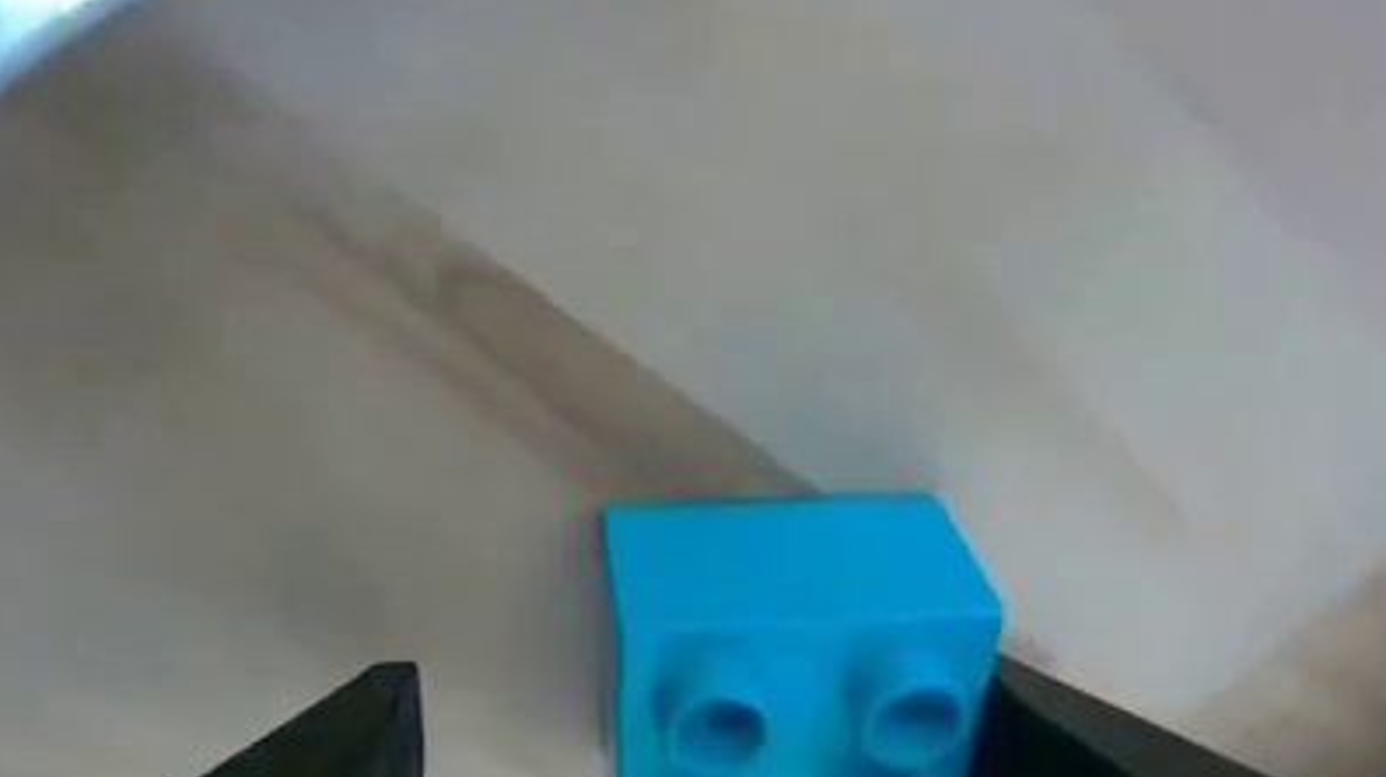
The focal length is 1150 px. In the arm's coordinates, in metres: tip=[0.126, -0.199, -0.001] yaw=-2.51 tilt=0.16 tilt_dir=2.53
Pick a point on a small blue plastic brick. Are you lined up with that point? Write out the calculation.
Small blue plastic brick: at (792, 691)
Going straight down, the gripper lands at: (713, 720)
Gap right in the image ≈ 0.005 m
Gap up in the image ≈ 0.007 m
Image right, in the arm's axes = (cos(yaw), sin(yaw)) = (cos(-2.51), sin(-2.51)) = (-0.807, -0.590)
Image up, in the arm's axes = (-sin(yaw), cos(yaw)) = (0.590, -0.807)
Move = gap right * image right + gap up * image up = 0.005 * (-0.807, -0.590) + 0.007 * (0.590, -0.807) = (0.000, -0.009) m
Goal = tip + move = (0.126, -0.199) + (0.000, -0.009) = (0.126, -0.208) m
Distance to move = sqrt(0.000^2 + (-0.009)^2) = 0.009 m
Lined up (within 0.02 m)? 0.009 < 0.02, so yes
